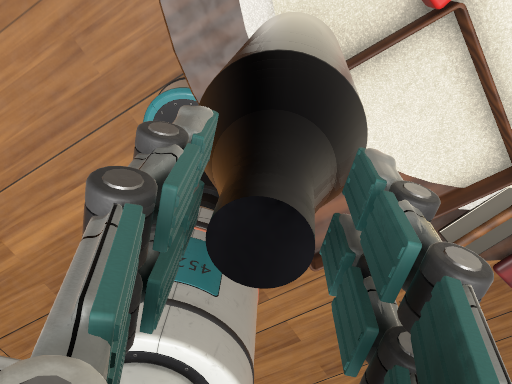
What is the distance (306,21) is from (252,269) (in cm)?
25.1

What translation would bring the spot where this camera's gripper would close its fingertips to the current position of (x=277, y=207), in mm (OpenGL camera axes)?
(1, 2, 13)

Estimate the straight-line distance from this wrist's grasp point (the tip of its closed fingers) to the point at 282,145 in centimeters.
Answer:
3.1

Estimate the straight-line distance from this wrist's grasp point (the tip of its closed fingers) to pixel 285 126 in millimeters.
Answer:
43

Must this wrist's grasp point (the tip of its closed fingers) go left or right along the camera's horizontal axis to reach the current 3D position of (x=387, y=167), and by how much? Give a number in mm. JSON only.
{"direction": "right", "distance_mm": 37}

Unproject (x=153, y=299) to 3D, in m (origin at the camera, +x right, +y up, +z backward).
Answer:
(-0.027, -0.028, -0.114)

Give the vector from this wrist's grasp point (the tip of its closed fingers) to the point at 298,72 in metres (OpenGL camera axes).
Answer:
(0.014, 0.062, -0.052)

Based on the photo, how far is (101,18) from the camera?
129.3 cm

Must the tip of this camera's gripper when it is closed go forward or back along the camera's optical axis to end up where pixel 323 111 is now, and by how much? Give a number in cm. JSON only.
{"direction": "forward", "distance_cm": 4.3}

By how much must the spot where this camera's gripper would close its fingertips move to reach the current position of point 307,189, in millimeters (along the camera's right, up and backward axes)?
(13, 8, -8)

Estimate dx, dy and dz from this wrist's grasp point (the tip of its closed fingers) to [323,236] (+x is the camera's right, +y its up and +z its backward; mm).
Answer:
(99, -62, -528)

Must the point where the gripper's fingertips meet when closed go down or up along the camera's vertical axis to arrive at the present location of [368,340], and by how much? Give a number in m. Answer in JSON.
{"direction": "down", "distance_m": 0.033}

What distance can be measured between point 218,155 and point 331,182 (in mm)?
50

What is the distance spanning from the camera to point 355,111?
0.211 meters

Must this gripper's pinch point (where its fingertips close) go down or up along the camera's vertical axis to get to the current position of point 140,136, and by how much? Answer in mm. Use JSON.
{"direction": "up", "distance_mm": 22}

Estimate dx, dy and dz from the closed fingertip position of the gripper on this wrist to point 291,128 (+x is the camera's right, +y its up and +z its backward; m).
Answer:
(0.009, 0.032, -0.027)

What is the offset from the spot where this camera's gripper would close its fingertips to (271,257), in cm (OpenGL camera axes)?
(0.0, -1.5, 0.4)

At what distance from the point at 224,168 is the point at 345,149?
0.060 meters

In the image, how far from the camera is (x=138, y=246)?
8.2 cm

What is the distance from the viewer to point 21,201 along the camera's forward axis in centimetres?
159.7
